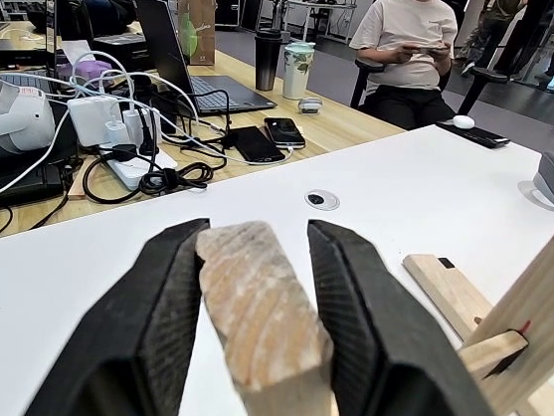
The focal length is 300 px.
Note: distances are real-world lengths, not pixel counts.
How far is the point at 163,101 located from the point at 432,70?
141.3cm

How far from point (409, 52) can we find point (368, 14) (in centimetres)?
37.6

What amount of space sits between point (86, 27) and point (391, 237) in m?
1.019

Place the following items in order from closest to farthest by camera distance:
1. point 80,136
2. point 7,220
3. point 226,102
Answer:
point 7,220, point 80,136, point 226,102

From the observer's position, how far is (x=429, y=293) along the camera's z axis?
0.376 m

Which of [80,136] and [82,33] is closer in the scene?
[80,136]

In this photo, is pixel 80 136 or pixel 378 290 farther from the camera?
pixel 80 136

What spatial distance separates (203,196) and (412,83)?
1487 mm

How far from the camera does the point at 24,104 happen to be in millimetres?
447

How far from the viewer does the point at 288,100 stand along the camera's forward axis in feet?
3.179

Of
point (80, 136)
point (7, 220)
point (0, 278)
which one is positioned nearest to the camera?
point (0, 278)

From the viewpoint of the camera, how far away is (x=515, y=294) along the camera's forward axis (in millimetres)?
164

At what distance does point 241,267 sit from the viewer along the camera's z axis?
78 millimetres

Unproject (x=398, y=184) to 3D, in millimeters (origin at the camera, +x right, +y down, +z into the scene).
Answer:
(230, -44, 591)

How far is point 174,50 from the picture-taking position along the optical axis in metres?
0.717

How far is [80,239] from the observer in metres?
0.374

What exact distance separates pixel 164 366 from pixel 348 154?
2.146 ft

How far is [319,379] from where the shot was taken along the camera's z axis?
0.224 ft

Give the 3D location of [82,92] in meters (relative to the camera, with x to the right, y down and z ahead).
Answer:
(-0.346, -0.205, 0.525)

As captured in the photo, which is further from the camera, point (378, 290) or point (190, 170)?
point (190, 170)

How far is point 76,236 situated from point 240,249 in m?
0.386

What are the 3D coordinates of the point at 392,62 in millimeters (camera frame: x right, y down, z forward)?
(554, -701, 1520)

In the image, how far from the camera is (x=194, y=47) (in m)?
1.179
